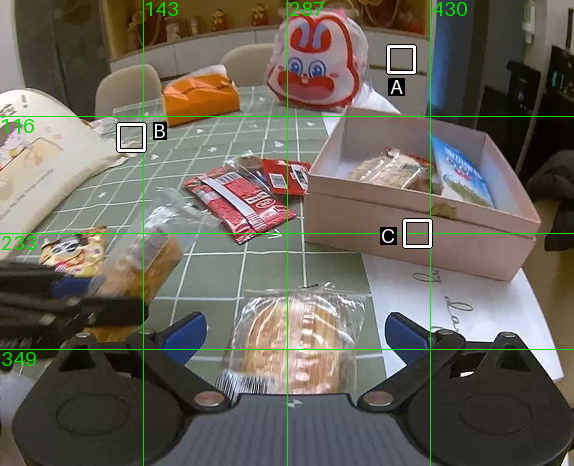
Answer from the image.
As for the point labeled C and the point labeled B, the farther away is the point labeled B.
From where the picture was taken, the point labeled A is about 112.5 centimeters away.
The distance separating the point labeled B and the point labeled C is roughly 55.7 centimeters.
